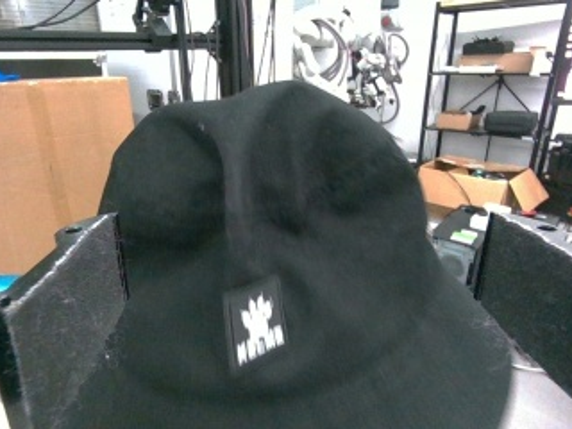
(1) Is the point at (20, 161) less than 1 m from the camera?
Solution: No.
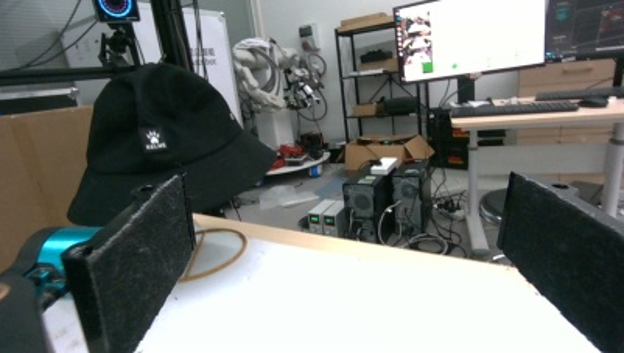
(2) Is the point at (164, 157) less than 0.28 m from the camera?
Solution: No.
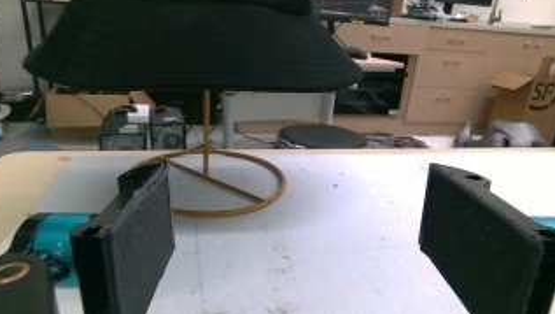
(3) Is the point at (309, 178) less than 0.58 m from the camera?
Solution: Yes.
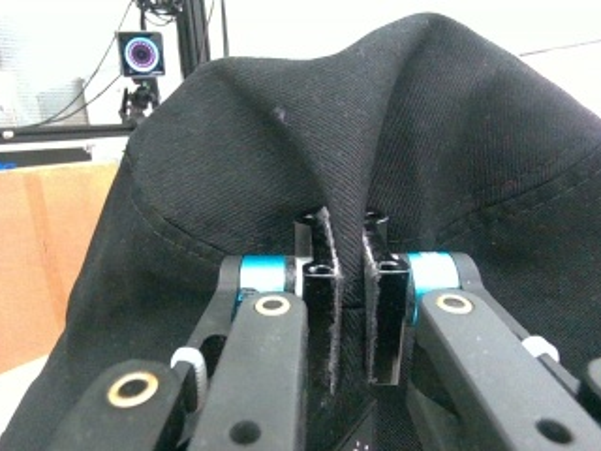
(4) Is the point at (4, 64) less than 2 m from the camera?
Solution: No.
